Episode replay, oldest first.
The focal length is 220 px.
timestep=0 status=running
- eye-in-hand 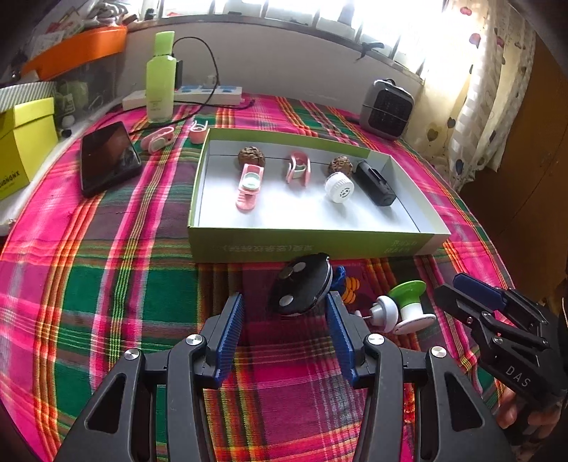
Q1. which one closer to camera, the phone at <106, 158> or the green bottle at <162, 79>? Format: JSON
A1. {"result": "phone"}

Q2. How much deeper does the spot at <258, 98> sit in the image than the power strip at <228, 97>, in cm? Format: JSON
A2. {"result_cm": 7.1}

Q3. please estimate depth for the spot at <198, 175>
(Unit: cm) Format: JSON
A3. {"result_cm": 15.4}

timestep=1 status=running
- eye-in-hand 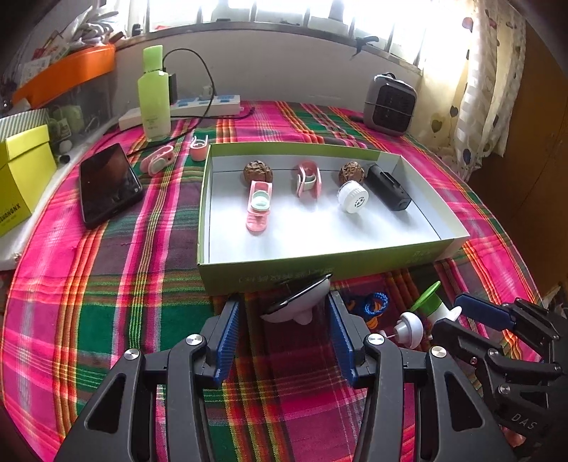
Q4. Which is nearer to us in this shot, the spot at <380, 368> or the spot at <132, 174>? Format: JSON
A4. {"result": "spot at <380, 368>"}

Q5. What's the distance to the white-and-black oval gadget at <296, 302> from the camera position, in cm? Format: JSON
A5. {"result_cm": 11.0}

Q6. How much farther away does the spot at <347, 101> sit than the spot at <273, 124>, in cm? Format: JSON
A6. {"result_cm": 21.5}

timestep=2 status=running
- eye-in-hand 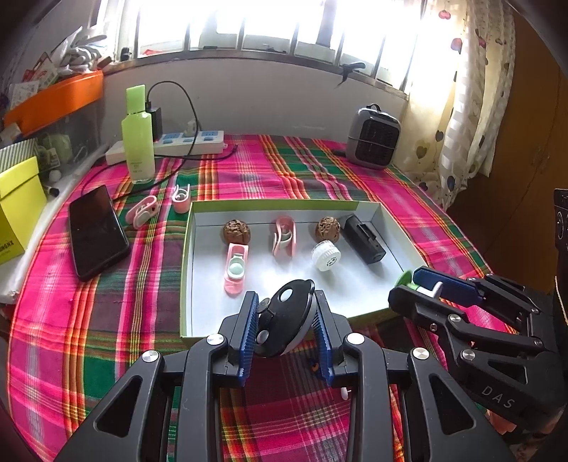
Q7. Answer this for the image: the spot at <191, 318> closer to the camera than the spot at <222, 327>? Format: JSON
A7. {"result": false}

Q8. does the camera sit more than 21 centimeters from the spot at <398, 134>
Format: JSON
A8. {"result": true}

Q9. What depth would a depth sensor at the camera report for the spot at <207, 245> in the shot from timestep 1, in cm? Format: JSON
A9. {"result_cm": 15.5}

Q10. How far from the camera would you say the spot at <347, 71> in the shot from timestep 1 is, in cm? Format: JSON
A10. {"result_cm": 47.6}

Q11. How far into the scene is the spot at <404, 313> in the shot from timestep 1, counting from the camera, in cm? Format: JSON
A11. {"result_cm": 12.3}

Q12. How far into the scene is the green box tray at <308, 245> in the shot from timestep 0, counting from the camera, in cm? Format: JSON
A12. {"result_cm": 14.8}

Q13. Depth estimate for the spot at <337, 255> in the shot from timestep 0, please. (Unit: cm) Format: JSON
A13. {"result_cm": 16.6}

